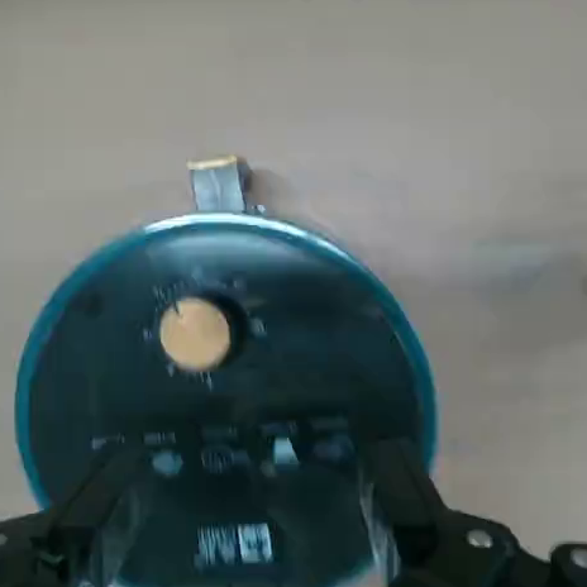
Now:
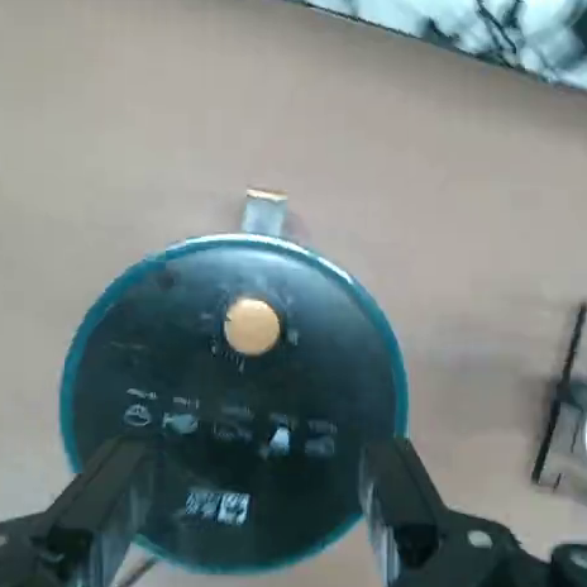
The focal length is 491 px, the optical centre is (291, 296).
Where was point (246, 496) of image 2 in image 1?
[263, 526]
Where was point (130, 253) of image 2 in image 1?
hidden
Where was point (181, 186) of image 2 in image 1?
[142, 179]
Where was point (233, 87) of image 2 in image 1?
[161, 50]
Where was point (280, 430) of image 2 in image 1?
[278, 441]
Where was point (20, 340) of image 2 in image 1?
hidden
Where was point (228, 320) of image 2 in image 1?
[164, 336]
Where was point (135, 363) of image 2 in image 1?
[89, 410]
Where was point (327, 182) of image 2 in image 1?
[297, 121]
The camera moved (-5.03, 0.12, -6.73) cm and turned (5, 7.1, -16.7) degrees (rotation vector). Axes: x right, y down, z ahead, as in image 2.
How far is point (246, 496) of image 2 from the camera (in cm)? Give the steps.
Match in image 1: (263, 526)
Lens distortion: small
Corrected for the turn = (263, 526) rotated by (-5, -7.1, 16.7) degrees = (123, 558)
Shift in x = 123 - 246 = -123 px
Pixels from centre = 123 - 291 = -168 px
Depth = (focal length * move right - pixels from centre * move ahead) / shift = (491 * (-5.03) - (-168) * (-6.73)) / (-123) = (-2469.73 - 1130.64) / (-123) = -3600.37 / (-123) = 29.3 cm
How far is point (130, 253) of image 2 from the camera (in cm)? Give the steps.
Match in image 1: hidden, so can't triangulate
Depth ~ 54.0 cm
